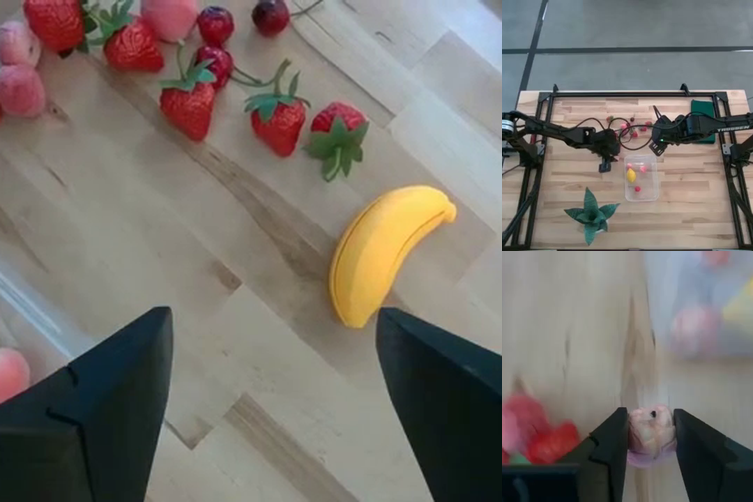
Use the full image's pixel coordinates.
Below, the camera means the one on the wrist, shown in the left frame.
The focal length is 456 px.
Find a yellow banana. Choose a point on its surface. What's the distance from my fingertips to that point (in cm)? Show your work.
Where the fingertips would meet: pixel (288, 325), depth: about 10.9 cm
Yellow banana: pixel (379, 251), depth: about 24.3 cm
Forward = object depth - fingertip depth = 24.3 - 10.9 = 13.4 cm
Right of the fingertips: about 6.2 cm
Down from the fingertips: about -1.7 cm
Straight-line distance = sqrt(forward^2 + right^2 + down^2) = sqrt(13.4^2 + 6.2^2 + (-1.7)^2) = 14.9 cm
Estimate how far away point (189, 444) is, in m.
0.25
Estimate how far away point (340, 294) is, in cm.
24.7
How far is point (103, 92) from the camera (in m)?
0.28
